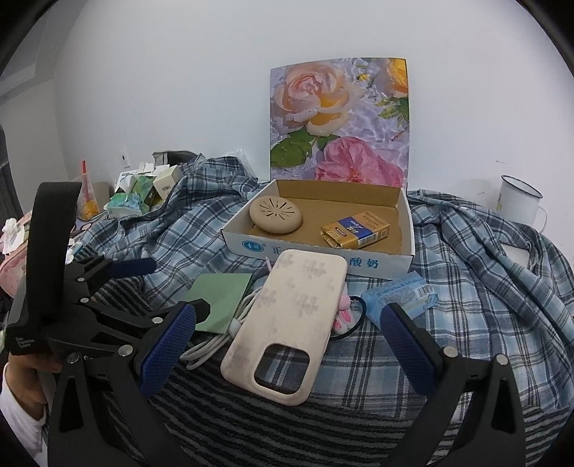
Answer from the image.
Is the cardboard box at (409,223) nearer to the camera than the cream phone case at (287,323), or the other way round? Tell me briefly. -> Pretty sure it's the cream phone case.
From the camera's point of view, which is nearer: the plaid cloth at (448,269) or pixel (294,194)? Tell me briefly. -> The plaid cloth at (448,269) is nearer.
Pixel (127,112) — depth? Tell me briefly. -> That's 64.3 cm.
